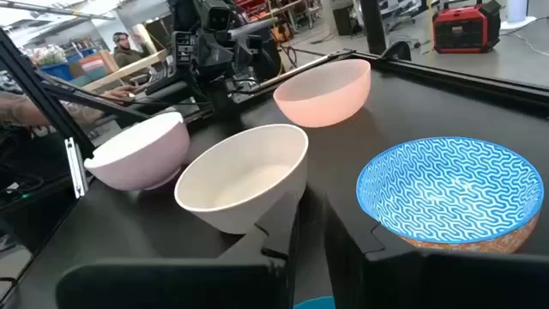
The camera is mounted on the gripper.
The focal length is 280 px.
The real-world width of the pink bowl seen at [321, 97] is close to 16 cm.
